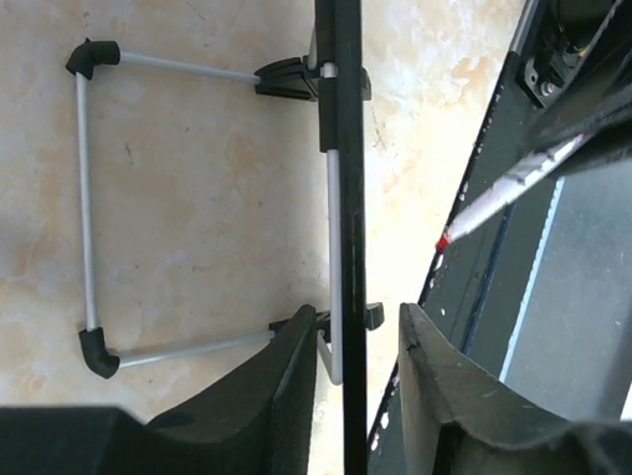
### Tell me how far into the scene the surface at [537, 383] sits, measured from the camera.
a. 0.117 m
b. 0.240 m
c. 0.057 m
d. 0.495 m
d

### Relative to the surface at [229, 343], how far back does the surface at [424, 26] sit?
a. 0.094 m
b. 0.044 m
a

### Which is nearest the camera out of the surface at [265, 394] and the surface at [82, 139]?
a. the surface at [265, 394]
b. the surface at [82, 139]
a

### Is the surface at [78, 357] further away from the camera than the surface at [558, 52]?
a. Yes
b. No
b

